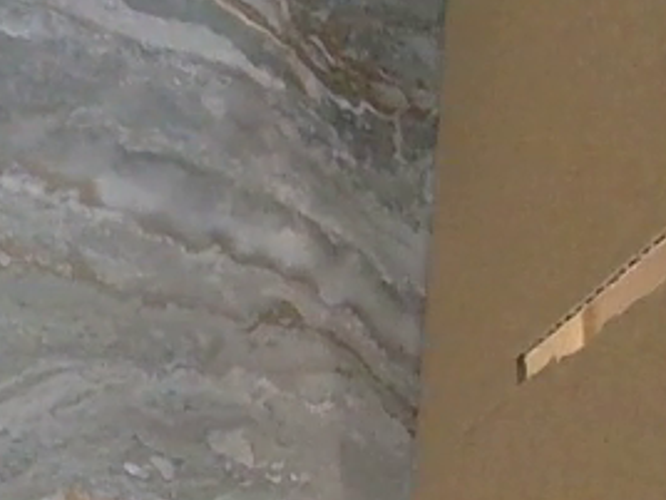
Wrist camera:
1. What depth would a depth sensor at the camera report for the point at (272, 145)?
A) 3 in
B) 6 in
C) 10 in
D) 2 in
C
2. The point at (267, 297) — depth?
A) 9 in
B) 5 in
A
3. Estimate the camera's range to the point at (513, 366).
A) 7 in
B) 14 in
A
4. please estimate depth for the point at (237, 322)
A) 9 in
B) 5 in
C) 1 in
D) 3 in
A
5. How far away from the viewer does the point at (123, 190) sit?
A) 40 in
B) 18 in
C) 9 in
C
6. How much farther from the viewer is the point at (470, 170) than the point at (572, 133)?
A) 3 in
B) 2 in
B
